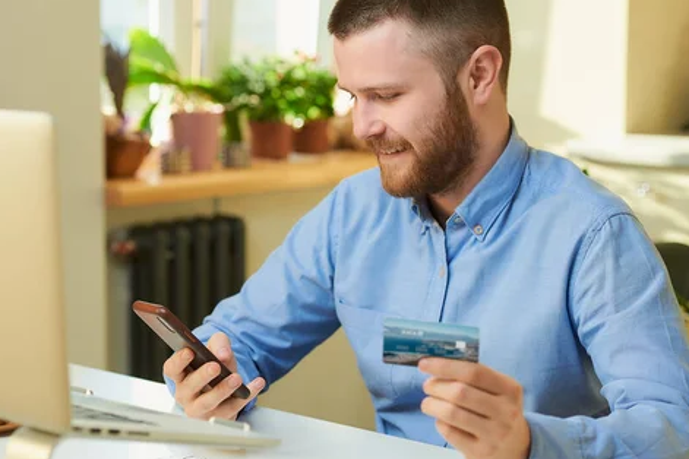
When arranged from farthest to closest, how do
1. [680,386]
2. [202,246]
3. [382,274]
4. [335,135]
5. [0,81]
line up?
[335,135], [202,246], [0,81], [382,274], [680,386]

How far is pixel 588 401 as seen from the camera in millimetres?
1658

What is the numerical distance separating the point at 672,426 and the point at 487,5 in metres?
0.66

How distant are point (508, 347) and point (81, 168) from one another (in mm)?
1584

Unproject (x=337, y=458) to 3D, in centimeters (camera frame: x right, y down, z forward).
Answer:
(-1, 29, 156)

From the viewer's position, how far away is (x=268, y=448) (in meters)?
1.59

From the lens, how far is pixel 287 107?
12.0 feet

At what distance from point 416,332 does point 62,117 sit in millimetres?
1856

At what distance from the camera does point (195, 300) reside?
11.0ft

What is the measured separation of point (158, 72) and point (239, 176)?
1.19 feet

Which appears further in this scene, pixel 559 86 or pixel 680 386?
pixel 559 86

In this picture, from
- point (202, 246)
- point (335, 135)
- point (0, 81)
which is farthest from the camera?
point (335, 135)

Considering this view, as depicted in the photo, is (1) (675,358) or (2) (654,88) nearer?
(1) (675,358)

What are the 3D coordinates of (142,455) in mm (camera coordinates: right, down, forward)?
(-254, 285, 1557)

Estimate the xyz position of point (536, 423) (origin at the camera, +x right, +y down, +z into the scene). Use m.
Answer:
(0.20, 0.20, 1.29)

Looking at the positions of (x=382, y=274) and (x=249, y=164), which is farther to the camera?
(x=249, y=164)

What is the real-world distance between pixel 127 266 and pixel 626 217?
1838 millimetres

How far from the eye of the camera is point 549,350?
162 centimetres

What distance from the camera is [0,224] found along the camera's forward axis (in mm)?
1084

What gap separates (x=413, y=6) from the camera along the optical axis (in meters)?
1.68

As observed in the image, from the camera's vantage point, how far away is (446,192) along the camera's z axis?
1741 millimetres

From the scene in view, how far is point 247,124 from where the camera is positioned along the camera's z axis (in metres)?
3.71

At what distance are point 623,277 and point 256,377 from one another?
1.96 feet
